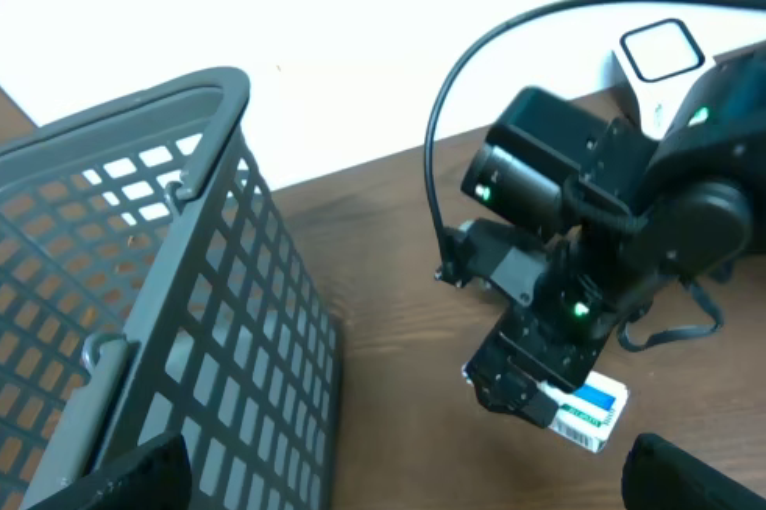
The large grey plastic basket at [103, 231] is on the left or the right of the end effector? Reply in plain English.
Left, that's it.

How far to go forward till I'm level with the large grey plastic basket? Give it in centimetres. Reply in plain English.
34.8 cm.

